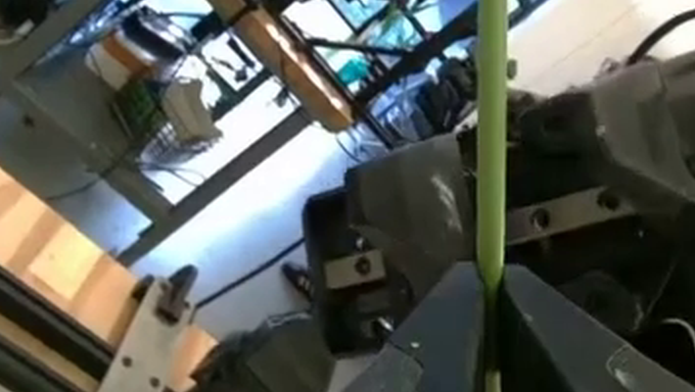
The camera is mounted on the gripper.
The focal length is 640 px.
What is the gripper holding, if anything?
A thin green stick or stem
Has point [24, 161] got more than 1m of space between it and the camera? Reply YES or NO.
YES
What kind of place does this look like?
It looks like an indoor workshop or lab with a pale floor, metal frames and scattered equipment.
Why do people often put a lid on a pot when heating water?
A lid keeps heat and steam in, so the water boils sooner.
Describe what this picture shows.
A tilted close-up view from a robot shows dark gripper fingers and black machine parts, with a wooden surface at the left and a cluttered room behind.
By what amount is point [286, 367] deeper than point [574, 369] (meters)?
About 0.44m
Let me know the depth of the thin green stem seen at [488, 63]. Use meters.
About 0.10m
